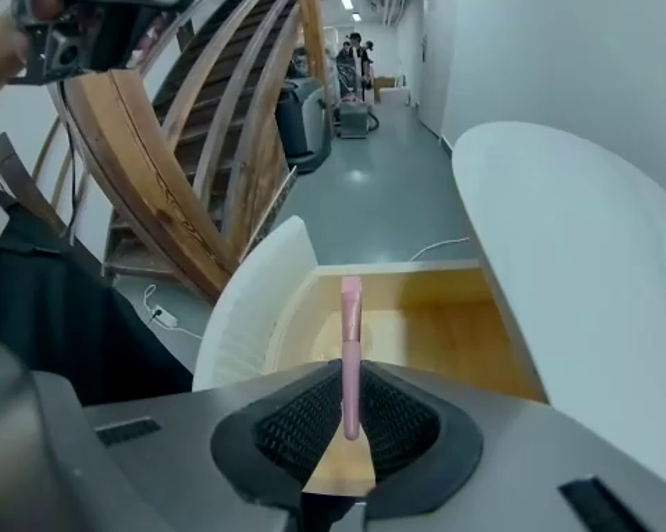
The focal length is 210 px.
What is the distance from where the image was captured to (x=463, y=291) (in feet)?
0.854

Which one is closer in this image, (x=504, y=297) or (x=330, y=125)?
(x=504, y=297)

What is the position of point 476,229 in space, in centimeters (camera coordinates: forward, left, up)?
(9.4, -7.5, 1.9)

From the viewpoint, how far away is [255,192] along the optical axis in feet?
3.692

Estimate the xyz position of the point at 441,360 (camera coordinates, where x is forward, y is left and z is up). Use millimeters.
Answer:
(254, -148, -133)

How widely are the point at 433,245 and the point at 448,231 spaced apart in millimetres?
166

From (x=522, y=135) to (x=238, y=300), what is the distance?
36.5 centimetres

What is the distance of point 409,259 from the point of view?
3.429 ft

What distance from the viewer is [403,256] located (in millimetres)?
1062

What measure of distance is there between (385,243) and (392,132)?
1884 mm

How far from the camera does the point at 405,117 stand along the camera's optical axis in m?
2.604

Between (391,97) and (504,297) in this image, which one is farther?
(391,97)

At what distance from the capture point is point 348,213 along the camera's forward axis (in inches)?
52.82

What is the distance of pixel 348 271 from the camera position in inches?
10.14

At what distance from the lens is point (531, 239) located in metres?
0.084

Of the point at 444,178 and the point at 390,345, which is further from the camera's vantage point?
the point at 444,178

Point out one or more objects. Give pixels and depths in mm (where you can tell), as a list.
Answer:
- thin pink stick (349, 342)
- open drawer (453, 328): 274 mm

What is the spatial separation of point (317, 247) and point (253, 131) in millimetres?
755
